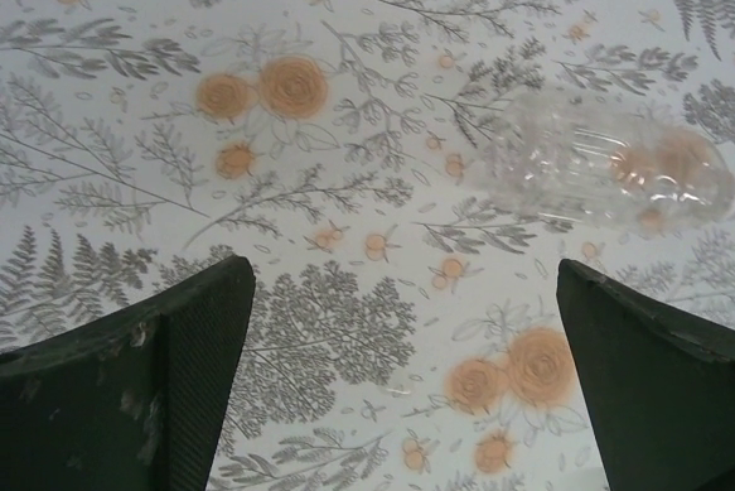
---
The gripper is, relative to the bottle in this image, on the left.
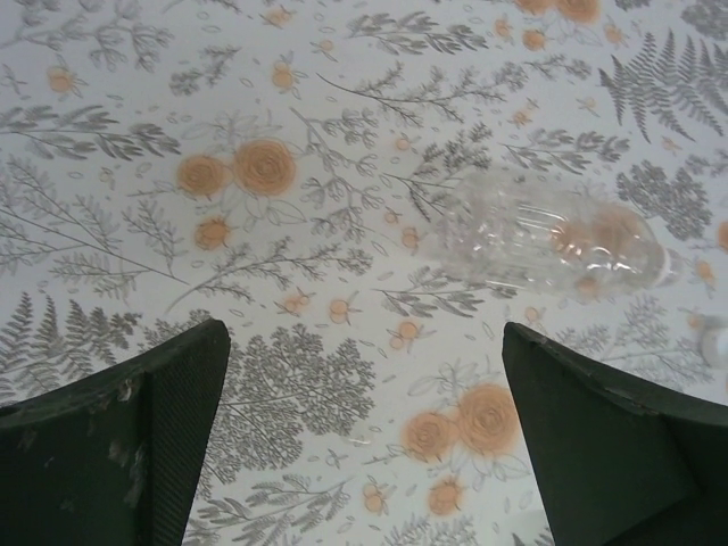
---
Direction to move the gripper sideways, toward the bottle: right.
